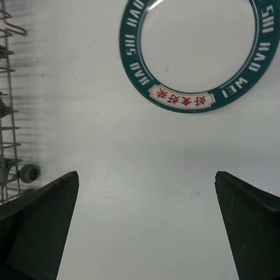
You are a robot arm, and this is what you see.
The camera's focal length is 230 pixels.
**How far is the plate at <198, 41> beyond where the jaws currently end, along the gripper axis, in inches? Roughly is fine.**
The approach-axis offset between the TCP and the plate at <198, 41> is 9 in.

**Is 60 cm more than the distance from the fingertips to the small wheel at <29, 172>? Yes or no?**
yes

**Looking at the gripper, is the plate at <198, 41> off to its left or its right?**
Measured against the claw, the plate at <198, 41> lies right.

